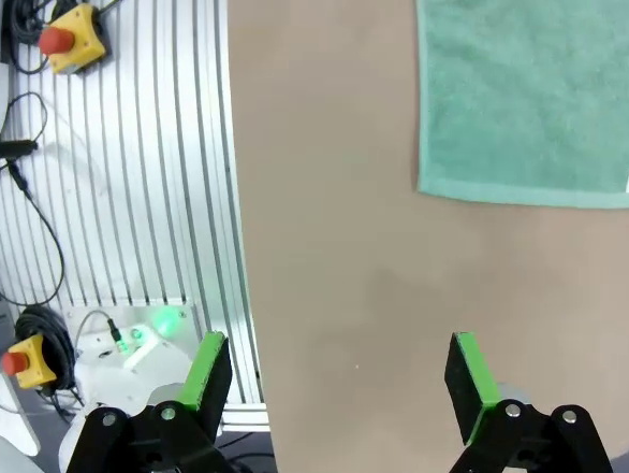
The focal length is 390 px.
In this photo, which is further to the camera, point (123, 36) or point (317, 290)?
point (123, 36)

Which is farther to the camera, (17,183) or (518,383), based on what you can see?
(17,183)

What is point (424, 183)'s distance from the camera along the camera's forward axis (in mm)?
346

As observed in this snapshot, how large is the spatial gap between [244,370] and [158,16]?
0.527 meters

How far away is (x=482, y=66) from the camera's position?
1.045 ft

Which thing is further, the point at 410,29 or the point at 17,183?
the point at 17,183

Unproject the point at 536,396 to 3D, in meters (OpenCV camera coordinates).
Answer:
(0.274, 0.198, 0.399)

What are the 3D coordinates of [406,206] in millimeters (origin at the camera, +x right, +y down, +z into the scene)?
(85, -27, 353)

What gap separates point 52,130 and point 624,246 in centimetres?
79.3

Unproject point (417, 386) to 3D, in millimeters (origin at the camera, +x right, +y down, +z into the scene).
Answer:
(112, 165, 397)

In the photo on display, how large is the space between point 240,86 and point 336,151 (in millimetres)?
106

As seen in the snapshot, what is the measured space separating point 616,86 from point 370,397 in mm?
446

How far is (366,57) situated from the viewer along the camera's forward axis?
323 mm

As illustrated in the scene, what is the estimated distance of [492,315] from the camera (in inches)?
14.74

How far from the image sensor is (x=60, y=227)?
20.42 inches

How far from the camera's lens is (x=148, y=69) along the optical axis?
461mm

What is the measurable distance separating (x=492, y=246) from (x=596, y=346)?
0.218 m

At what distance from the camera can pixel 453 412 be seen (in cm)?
40.5

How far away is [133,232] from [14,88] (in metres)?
0.336

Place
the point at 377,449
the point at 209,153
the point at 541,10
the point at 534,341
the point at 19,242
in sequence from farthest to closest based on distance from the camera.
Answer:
the point at 19,242 → the point at 209,153 → the point at 377,449 → the point at 534,341 → the point at 541,10

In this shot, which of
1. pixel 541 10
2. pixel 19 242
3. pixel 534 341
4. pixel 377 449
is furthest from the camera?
pixel 19 242

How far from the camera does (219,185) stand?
496mm

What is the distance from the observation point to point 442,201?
0.350 meters
